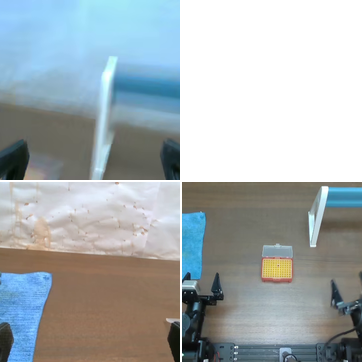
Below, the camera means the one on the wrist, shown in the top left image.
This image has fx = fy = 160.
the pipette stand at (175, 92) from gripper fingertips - 306 mm
